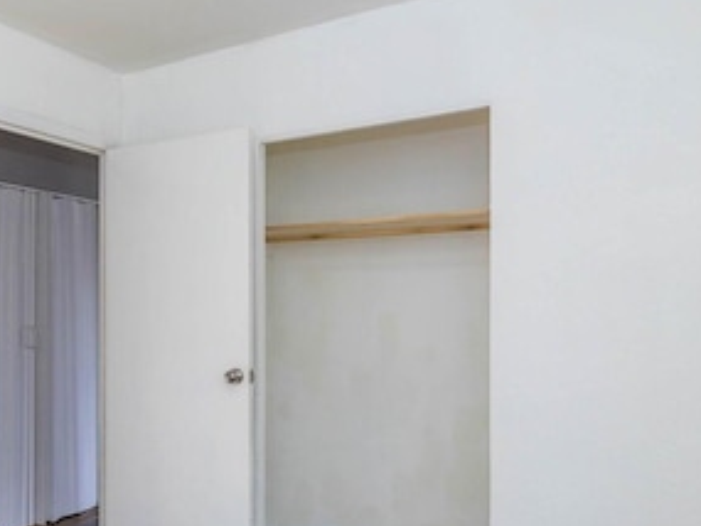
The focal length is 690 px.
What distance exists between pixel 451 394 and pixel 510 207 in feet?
3.45

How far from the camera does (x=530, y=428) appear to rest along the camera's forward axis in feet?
7.94

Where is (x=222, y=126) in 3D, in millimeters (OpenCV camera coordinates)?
(-577, -587, 3063)

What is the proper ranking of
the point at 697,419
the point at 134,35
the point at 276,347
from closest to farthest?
1. the point at 697,419
2. the point at 134,35
3. the point at 276,347

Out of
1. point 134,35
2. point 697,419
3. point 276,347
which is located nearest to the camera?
point 697,419

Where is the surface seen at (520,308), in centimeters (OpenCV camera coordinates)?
(54, 17, 247)

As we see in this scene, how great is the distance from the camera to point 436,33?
2.70 metres

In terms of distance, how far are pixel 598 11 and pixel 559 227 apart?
0.67m

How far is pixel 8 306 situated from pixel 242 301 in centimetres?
189

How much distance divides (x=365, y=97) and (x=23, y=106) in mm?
1362

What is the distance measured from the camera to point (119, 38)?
113 inches

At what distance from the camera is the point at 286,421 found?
358 cm

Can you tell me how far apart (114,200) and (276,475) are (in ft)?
5.42

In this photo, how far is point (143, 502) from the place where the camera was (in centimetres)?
289

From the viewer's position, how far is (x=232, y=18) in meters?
2.77

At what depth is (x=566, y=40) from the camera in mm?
2519

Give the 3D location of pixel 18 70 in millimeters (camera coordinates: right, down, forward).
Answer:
(-1343, -782, 2693)

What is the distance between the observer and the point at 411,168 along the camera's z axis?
11.1 ft

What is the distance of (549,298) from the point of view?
95.9 inches

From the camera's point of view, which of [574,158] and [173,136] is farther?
[173,136]

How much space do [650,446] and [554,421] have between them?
27 cm

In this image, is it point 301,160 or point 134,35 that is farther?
point 301,160
